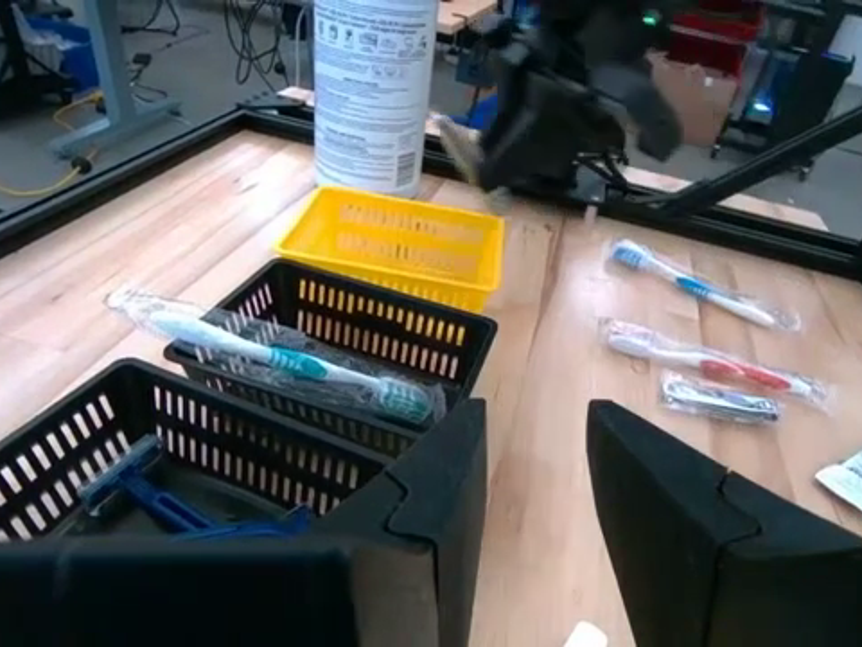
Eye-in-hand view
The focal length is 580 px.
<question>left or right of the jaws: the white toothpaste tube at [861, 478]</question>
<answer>right</answer>
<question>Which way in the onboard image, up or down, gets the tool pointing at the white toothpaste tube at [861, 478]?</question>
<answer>down</answer>
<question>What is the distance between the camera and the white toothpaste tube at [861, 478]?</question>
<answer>~37 cm</answer>
